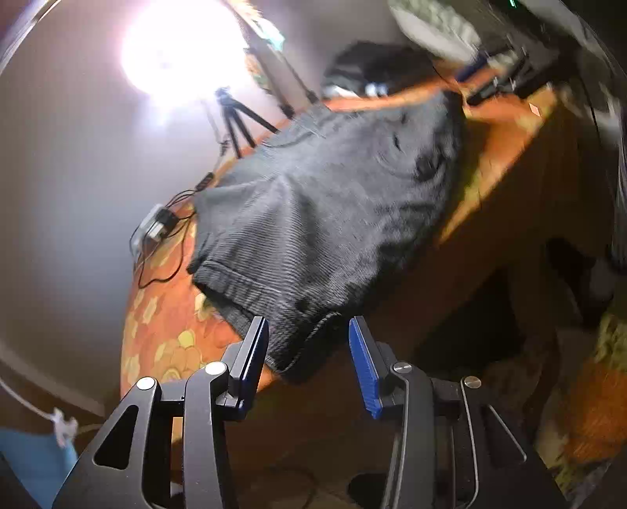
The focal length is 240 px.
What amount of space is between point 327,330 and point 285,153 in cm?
36.7

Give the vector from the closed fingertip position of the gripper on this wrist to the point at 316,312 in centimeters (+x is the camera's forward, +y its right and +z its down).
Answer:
(1.1, 0.5, -0.3)

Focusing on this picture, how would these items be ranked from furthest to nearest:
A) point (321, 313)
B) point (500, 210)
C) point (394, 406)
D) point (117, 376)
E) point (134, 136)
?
1. point (117, 376)
2. point (134, 136)
3. point (500, 210)
4. point (321, 313)
5. point (394, 406)

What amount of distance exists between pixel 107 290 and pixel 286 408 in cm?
84.3

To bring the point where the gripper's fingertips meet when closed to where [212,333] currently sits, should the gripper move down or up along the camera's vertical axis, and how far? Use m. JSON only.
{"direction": "down", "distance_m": 0.048}

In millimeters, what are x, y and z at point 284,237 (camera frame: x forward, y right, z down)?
(224, -22, -21)

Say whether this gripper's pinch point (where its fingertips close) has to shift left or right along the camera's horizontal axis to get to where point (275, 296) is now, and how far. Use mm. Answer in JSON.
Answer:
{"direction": "left", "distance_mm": 28}

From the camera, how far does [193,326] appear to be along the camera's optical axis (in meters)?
0.28

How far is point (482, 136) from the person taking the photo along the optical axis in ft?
0.71

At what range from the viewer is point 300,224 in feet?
0.74

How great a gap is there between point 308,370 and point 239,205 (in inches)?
12.02

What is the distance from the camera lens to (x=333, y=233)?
0.22 metres

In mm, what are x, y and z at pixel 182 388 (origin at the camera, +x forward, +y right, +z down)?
(64, -42, 43)

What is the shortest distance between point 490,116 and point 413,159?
0.636 ft

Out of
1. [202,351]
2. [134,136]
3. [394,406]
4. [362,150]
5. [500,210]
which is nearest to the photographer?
[394,406]

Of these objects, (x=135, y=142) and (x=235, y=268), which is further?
(x=135, y=142)

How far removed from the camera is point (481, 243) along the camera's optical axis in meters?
0.20

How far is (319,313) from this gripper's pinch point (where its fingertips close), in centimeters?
1.3

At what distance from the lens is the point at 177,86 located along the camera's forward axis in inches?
16.06

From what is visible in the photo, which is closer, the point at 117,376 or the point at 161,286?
the point at 161,286

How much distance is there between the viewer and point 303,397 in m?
0.19

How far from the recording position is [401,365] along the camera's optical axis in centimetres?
7.2

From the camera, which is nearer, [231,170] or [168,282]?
[168,282]

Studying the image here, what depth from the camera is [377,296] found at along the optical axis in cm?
16.0

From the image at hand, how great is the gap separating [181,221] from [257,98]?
40.9 centimetres

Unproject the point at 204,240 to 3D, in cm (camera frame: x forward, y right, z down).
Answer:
(36.1, -16.6, -3.1)

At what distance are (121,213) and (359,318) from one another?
760mm
